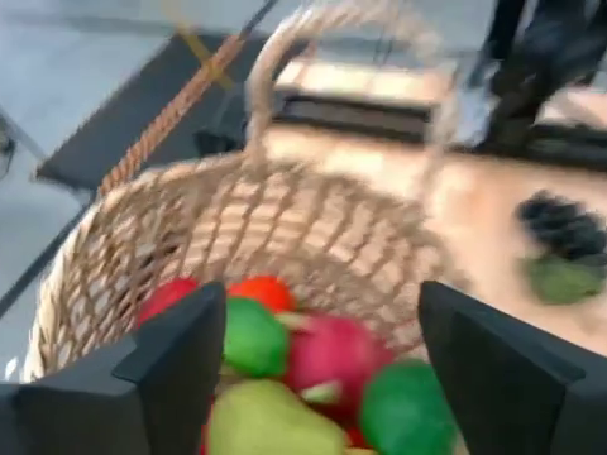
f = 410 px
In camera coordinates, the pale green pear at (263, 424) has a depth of 0.25 meters.
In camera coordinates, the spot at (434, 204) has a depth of 0.52 meters.
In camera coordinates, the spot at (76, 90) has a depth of 2.51 meters.
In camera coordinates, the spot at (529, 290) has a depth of 0.44 meters.
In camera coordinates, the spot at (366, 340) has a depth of 0.33 meters.
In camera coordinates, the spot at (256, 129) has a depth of 0.25 meters.
